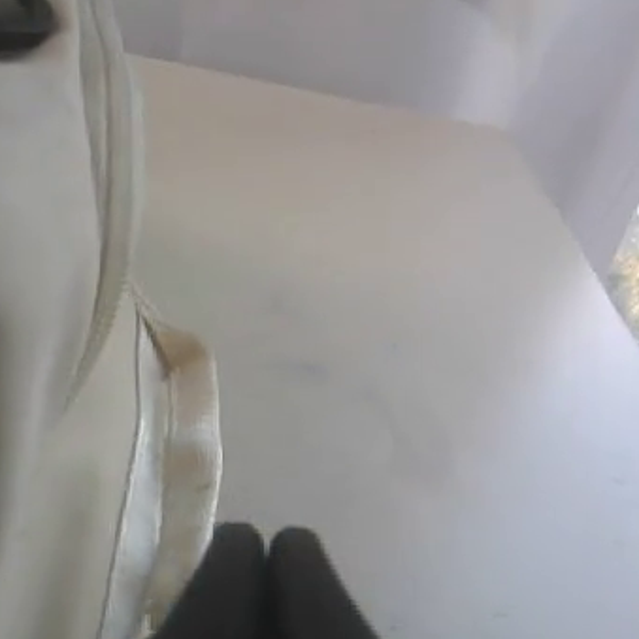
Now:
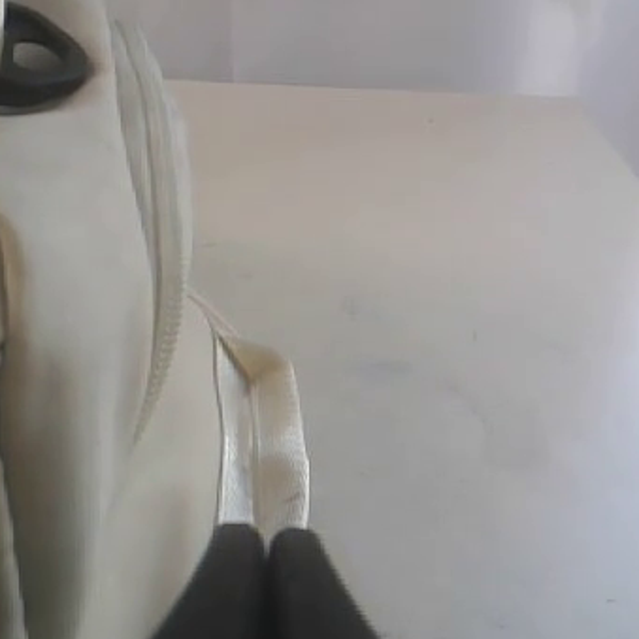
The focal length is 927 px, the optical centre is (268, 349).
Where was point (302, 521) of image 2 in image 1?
[211, 511]
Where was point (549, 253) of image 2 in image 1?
[470, 276]
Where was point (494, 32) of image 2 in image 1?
[441, 54]
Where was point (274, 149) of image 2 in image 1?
[215, 136]
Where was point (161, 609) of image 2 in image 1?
[53, 585]
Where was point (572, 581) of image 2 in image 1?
[459, 596]
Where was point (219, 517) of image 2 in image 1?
[122, 498]
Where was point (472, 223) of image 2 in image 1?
[400, 236]
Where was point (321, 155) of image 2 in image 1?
[261, 148]
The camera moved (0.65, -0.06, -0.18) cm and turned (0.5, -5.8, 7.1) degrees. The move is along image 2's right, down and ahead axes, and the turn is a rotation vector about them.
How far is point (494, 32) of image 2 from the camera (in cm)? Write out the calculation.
Same point in image 1: (441, 54)
Lens distortion: small
Corrected for the turn = (441, 54) rotated by (-0.5, 5.8, -7.1) degrees = (501, 31)
Parallax in x = 501 - 494 = 7 px, too small to triangulate
Depth by eye ≈ 74.4 cm
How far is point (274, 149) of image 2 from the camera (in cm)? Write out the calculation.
Same point in image 1: (215, 136)
Lens distortion: small
Corrected for the turn = (215, 136) rotated by (-0.5, 5.8, -7.1) degrees = (283, 147)
Parallax in x = 283 - 274 = 9 px, too small to triangulate
Depth by eye ≈ 60.3 cm
